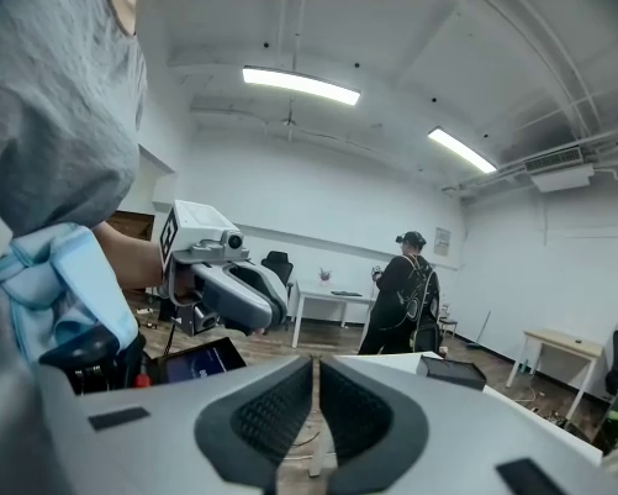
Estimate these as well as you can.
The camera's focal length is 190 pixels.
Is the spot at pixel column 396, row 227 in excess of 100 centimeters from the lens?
yes
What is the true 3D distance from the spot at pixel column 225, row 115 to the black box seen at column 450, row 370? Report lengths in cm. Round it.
355 centimeters
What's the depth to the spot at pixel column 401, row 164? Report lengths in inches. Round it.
115 inches
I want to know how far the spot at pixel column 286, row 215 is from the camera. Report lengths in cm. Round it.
282 centimeters
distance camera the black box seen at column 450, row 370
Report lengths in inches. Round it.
19 inches
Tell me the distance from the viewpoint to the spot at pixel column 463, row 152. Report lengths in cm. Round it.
176 centimeters
